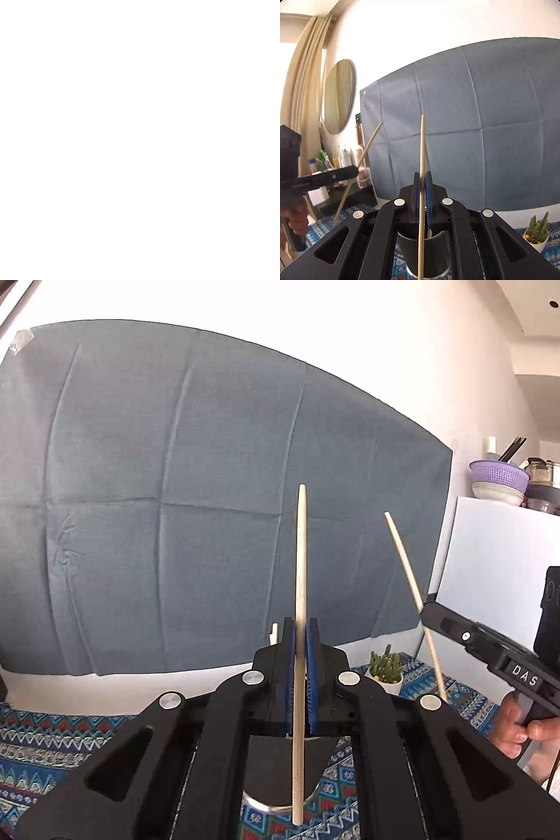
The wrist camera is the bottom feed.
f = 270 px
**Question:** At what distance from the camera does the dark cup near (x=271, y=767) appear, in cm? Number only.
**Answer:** 19.8

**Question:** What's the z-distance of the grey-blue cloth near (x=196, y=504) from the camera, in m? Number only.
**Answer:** 0.394

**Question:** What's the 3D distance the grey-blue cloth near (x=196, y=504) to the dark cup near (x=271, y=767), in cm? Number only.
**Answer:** 36.6

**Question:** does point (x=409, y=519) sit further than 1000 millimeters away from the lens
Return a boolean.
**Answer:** false

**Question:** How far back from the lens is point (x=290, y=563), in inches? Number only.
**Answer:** 19.8

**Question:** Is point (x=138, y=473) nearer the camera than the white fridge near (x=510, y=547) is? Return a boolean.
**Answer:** true

